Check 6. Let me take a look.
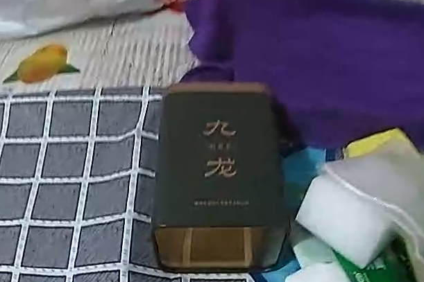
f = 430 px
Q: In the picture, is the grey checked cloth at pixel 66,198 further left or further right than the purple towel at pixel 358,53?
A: left
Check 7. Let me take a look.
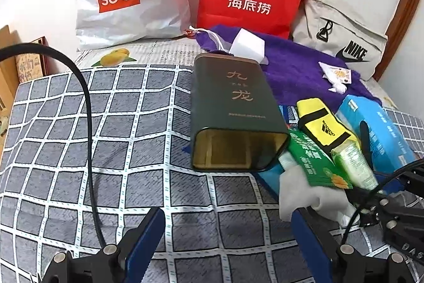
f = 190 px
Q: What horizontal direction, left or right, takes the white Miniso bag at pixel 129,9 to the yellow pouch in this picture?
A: right
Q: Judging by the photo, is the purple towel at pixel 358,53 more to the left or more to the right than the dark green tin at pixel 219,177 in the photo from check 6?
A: right
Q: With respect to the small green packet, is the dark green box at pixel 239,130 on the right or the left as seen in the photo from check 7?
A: left
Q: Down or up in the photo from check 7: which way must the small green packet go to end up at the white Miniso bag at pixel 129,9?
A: up
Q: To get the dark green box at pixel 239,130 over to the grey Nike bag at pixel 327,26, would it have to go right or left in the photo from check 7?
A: right
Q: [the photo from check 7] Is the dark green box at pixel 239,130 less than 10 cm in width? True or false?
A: true
